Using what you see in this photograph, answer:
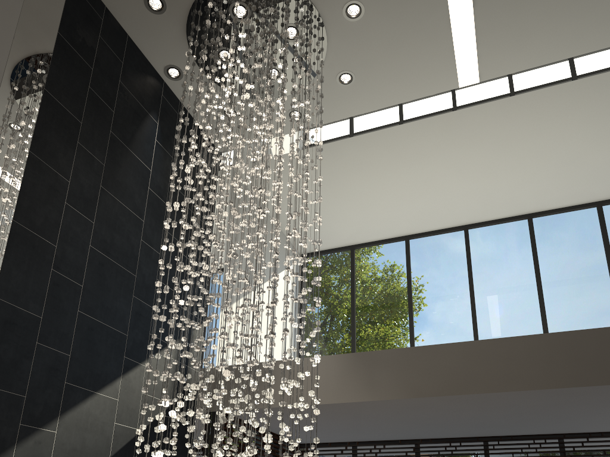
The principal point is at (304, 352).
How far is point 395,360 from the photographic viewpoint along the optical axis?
16.1 ft

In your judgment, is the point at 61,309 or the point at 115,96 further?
the point at 115,96

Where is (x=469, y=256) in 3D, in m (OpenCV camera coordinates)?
(2.37, -1.38, 7.41)

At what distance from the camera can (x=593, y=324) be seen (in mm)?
6534

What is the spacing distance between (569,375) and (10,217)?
4383 millimetres

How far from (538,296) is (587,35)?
3.14 meters

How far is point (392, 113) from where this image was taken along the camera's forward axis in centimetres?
558

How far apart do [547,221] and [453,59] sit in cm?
314

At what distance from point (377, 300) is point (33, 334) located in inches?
206

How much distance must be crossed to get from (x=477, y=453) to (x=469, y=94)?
4.18 meters

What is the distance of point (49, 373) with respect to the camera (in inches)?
140

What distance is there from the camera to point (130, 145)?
4621 millimetres

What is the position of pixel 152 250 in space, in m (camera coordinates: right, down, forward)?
(-1.42, -0.94, 4.77)

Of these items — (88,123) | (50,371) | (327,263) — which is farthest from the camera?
(327,263)

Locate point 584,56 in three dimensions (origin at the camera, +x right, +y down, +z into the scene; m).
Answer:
(2.64, -2.80, 4.87)

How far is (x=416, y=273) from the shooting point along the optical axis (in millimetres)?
7652

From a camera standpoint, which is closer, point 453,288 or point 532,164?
point 532,164

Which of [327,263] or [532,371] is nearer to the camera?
[532,371]

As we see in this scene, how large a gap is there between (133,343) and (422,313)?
14.5 ft

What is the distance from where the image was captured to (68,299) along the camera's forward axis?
12.4 ft

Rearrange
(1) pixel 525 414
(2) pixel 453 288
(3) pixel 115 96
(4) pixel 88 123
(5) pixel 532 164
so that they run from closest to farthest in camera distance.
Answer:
(4) pixel 88 123, (3) pixel 115 96, (1) pixel 525 414, (5) pixel 532 164, (2) pixel 453 288

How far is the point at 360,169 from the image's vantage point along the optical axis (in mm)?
6463

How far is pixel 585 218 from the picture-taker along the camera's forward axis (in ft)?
22.9
